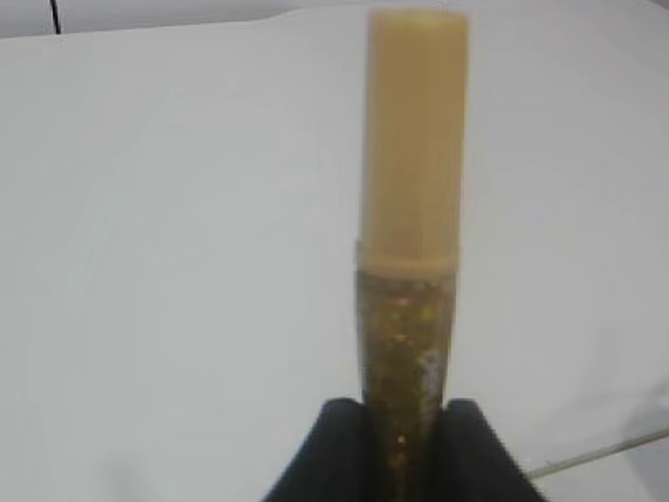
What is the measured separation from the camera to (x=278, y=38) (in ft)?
2.46

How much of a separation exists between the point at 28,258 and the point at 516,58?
0.47m

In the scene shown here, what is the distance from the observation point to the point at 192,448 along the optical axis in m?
0.36

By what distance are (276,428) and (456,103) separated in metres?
0.29

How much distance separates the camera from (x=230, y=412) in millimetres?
373

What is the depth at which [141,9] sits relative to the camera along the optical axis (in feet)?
2.54

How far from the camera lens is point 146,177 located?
0.54 meters

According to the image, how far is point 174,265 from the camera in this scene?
46.2cm

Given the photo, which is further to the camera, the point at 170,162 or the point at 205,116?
the point at 205,116

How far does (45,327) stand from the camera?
41.7cm

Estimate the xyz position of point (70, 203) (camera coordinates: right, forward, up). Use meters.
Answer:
(-0.162, 0.512, 0.029)

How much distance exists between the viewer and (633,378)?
396 millimetres

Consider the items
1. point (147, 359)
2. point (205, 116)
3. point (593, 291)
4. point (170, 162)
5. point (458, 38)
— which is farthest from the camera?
point (205, 116)

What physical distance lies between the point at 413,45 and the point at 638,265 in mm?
418

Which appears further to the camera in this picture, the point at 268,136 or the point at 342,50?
the point at 342,50

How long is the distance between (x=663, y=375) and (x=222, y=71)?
1.435 feet

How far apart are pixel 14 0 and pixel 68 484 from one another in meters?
0.53

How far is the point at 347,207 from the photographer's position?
51.7cm

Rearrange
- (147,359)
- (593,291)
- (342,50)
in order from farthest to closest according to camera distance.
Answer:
(342,50)
(593,291)
(147,359)

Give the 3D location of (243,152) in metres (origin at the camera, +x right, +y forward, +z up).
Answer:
(-0.063, 0.571, 0.069)

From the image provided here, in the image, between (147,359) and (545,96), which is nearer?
(147,359)

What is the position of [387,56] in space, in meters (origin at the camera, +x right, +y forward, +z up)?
(0.006, 0.098, 0.023)

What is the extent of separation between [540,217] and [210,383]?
24.6 centimetres
